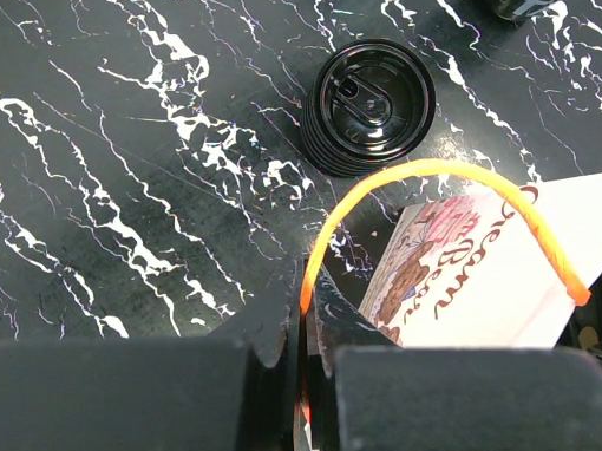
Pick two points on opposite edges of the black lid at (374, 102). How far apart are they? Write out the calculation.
Physical size ~ 9.2 cm
Endpoints: (311, 119), (433, 88)
Size in pixels = sqrt((433 - 311)**2 + (119 - 88)**2) = 126 px
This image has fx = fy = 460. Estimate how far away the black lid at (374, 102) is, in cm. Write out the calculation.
Depth = focal length * physical size / size in pixels = 460 * 9.2 / 126 = 33.6 cm
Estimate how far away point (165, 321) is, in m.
0.376
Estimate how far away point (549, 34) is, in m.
0.446
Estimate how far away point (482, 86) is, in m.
0.431
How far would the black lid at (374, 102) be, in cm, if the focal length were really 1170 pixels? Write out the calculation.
Depth = focal length * physical size / size in pixels = 1170 * 9.2 / 126 = 85.4 cm
